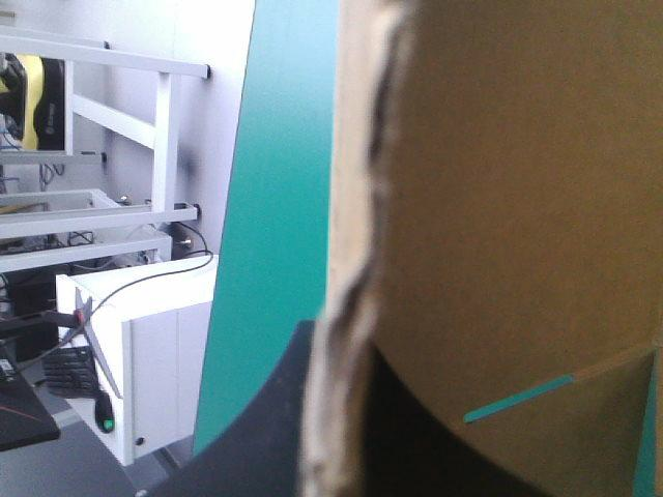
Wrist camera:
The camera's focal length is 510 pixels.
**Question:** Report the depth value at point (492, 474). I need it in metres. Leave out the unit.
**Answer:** 0.06

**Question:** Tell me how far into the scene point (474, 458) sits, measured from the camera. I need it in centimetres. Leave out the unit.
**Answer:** 6

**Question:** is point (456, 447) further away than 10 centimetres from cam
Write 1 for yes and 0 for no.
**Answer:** 0

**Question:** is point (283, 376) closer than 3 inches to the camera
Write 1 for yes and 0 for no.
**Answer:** 0

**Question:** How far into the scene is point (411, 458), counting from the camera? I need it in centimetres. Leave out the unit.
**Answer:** 7

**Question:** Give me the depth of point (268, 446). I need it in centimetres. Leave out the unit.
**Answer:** 7

